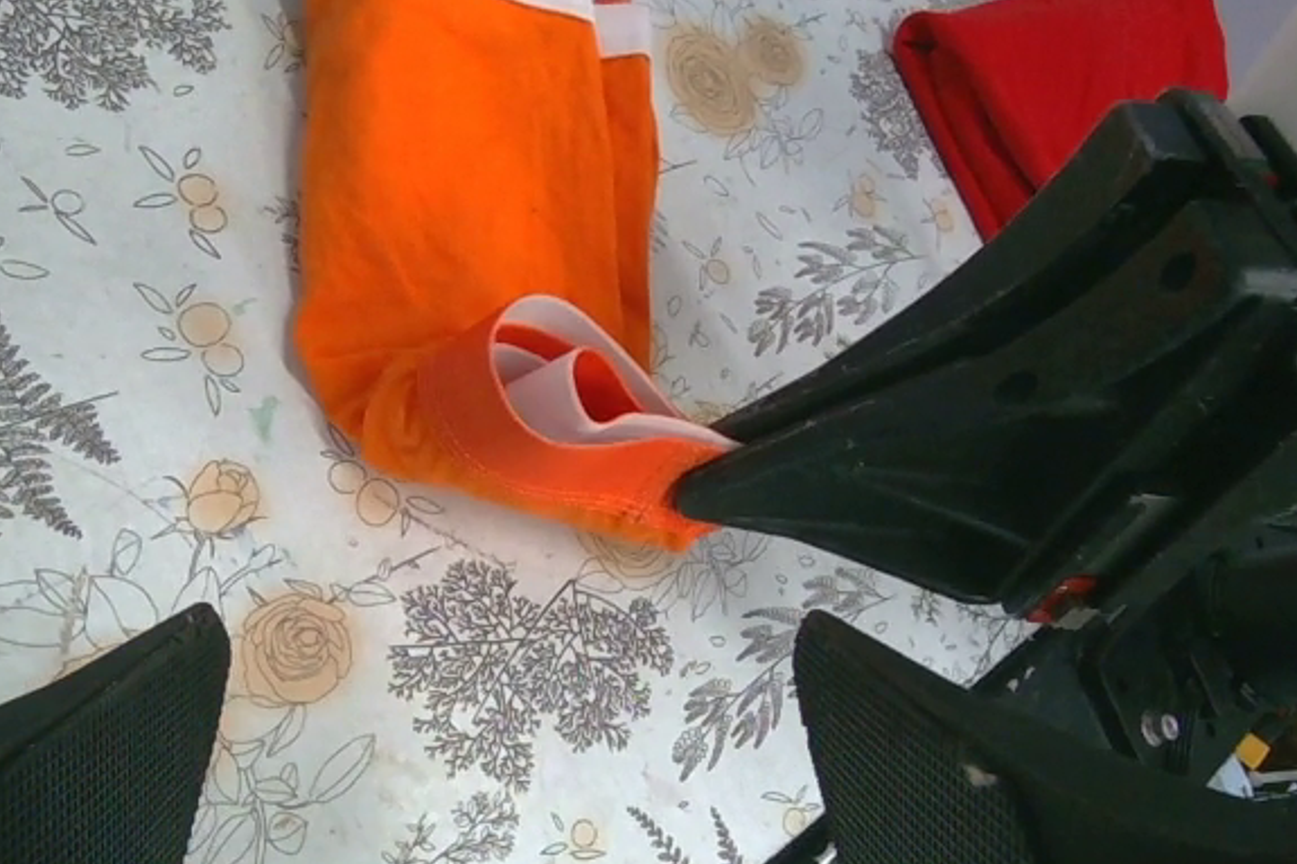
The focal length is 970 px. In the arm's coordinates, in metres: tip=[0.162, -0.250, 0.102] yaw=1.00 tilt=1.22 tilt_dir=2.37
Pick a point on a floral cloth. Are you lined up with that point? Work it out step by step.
Floral cloth: at (41, 461)
Where the gripper would land, going straight down: (325, 691)
Offset right in the image ≈ -0.067 m
Offset up in the image ≈ 0.046 m
Image right, in the arm's axes = (cos(yaw), sin(yaw)) = (cos(1.00), sin(1.00)) = (0.540, 0.841)
Image up, in the arm's axes = (-sin(yaw), cos(yaw)) = (-0.841, 0.540)
Move = offset right · image right + offset up · image up = -0.067 · (0.540, 0.841) + 0.046 · (-0.841, 0.540) = (-0.075, -0.032) m
Target = tip + move = (0.162, -0.250) + (-0.075, -0.032) = (0.087, -0.282) m
Distance to move = √((-0.075)² + (-0.032)²) = 0.082 m
Lined up (within 0.02 m)? 0.082 ≥ 0.02, so no
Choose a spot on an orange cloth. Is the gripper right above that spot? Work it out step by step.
Orange cloth: at (479, 118)
Where the gripper would land, going straight down: (325, 691)
Offset right in the image ≈ 0.023 m
Offset up in the image ≈ 0.149 m
Image right, in the arm's axes = (cos(yaw), sin(yaw)) = (cos(1.00), sin(1.00)) = (0.540, 0.841)
Image up, in the arm's axes = (-sin(yaw), cos(yaw)) = (-0.841, 0.540)
Move = offset right · image right + offset up · image up = 0.023 · (0.540, 0.841) + 0.149 · (-0.841, 0.540) = (-0.113, 0.100) m
Target = tip + move = (0.162, -0.250) + (-0.113, 0.100) = (0.049, -0.150) m
Distance to move = √((-0.113)² + 0.100²) = 0.151 m
Lined up (within 0.02 m)? 0.151 ≥ 0.02, so no
